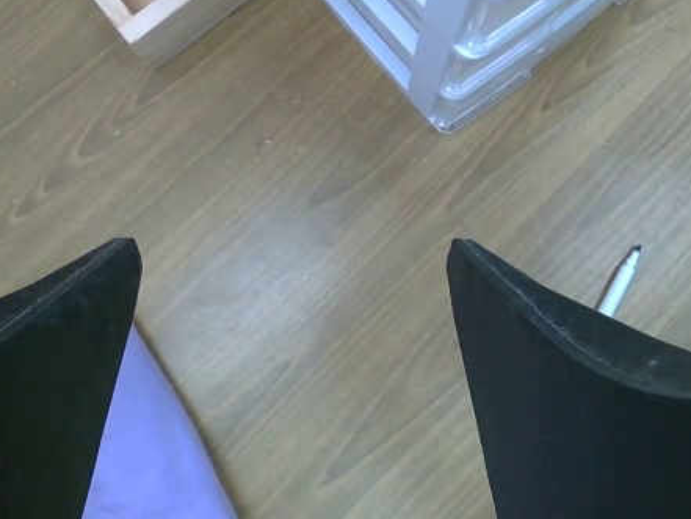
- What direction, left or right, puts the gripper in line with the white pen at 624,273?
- Right
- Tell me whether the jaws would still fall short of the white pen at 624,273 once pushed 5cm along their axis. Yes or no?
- Yes
